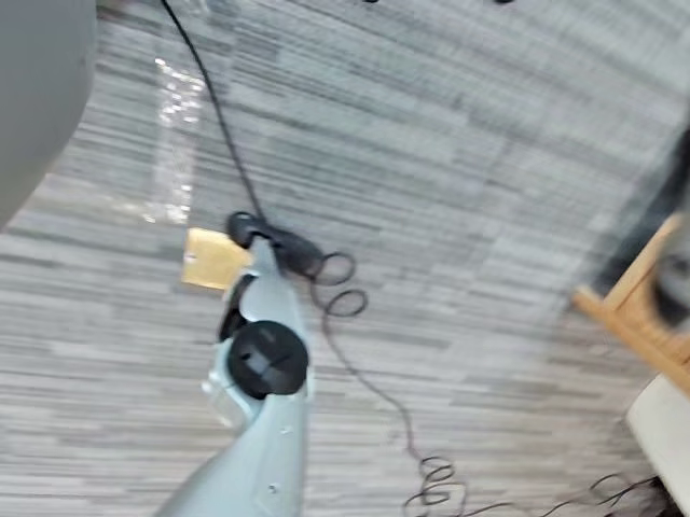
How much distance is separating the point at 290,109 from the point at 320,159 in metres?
0.105

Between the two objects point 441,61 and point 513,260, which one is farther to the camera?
point 513,260

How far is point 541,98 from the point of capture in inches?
26.06

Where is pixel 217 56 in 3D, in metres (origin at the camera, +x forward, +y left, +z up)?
(0.565, 0.236, 0.365)

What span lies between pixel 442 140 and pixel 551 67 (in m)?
0.246

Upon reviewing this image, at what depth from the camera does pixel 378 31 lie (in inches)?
22.45

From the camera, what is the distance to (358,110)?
63.4cm

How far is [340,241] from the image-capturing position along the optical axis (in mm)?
749

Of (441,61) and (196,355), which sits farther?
(196,355)

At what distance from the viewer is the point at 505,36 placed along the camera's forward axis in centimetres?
60.1

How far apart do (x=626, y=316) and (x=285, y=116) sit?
2.947 ft

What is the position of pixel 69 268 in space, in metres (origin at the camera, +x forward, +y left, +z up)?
(0.700, 0.611, -0.003)

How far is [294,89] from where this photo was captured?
1.979 feet

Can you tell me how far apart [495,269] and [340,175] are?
1.578ft

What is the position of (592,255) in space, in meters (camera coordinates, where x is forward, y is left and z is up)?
(0.877, -0.640, 0.032)

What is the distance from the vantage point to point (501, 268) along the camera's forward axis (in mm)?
857

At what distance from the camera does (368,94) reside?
0.620 m

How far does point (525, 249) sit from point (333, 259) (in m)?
0.498

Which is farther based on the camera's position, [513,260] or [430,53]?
[513,260]

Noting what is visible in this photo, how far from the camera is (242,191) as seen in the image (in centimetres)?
66.3

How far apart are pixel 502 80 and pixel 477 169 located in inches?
6.73
